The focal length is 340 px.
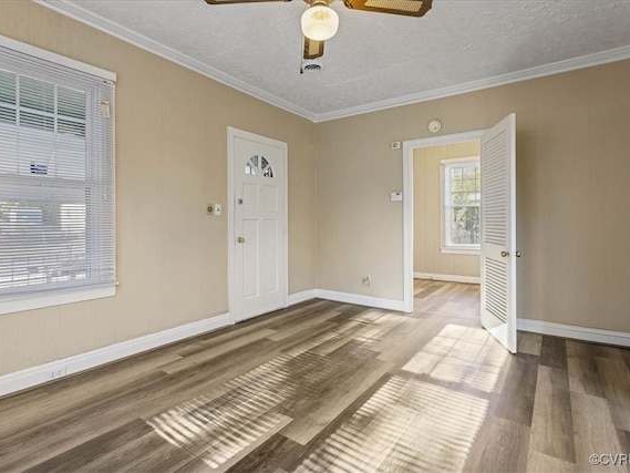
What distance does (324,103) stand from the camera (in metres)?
4.52

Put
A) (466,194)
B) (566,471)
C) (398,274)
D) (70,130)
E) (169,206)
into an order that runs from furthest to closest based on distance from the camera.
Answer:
(466,194)
(398,274)
(169,206)
(70,130)
(566,471)

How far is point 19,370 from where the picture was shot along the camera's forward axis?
2.25 meters

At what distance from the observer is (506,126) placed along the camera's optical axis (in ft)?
10.1

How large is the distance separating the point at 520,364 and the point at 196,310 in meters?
2.95

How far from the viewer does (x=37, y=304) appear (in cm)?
233

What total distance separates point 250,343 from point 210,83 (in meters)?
2.69

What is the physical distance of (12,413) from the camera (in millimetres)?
1993

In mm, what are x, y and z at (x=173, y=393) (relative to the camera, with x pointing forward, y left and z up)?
(2273, 964, -1067)

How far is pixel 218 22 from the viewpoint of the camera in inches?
104

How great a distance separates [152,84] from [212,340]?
244 centimetres

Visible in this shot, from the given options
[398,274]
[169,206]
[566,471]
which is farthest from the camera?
[398,274]

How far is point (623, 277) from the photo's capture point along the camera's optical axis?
3216 millimetres

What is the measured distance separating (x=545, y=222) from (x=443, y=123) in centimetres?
156

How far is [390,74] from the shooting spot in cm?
364

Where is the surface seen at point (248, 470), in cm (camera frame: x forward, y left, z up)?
(158, 31, -110)

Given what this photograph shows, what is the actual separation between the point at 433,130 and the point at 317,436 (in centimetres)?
362

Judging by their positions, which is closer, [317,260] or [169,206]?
[169,206]

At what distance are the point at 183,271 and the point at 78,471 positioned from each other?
190 cm

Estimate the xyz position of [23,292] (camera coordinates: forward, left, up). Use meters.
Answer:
(2.26, 2.00, -0.39)

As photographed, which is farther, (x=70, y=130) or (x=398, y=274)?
(x=398, y=274)

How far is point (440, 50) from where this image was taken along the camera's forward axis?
10.2ft
